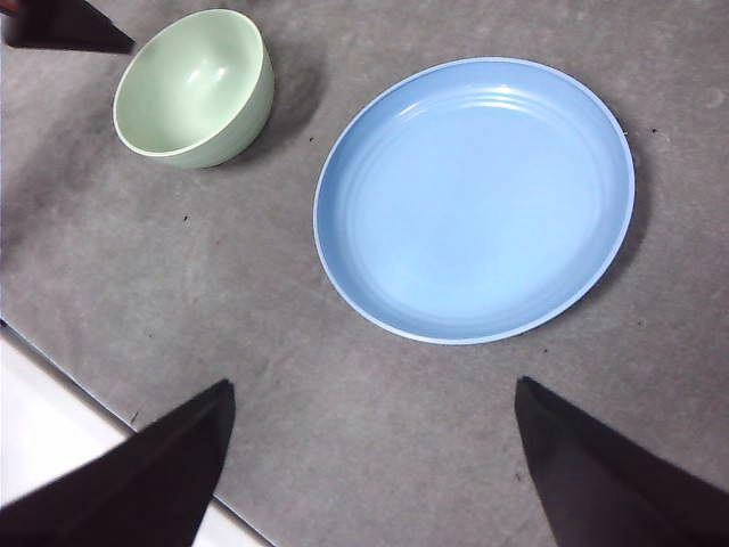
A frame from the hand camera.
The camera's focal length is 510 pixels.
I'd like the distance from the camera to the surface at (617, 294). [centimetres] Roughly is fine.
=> roughly 30 centimetres
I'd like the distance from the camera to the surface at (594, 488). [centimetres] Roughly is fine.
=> roughly 9 centimetres
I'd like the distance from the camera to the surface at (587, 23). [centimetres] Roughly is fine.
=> roughly 37 centimetres
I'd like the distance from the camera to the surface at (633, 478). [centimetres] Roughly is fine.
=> roughly 8 centimetres
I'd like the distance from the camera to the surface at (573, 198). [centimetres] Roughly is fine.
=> roughly 32 centimetres
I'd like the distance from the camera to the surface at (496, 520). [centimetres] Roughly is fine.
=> roughly 28 centimetres
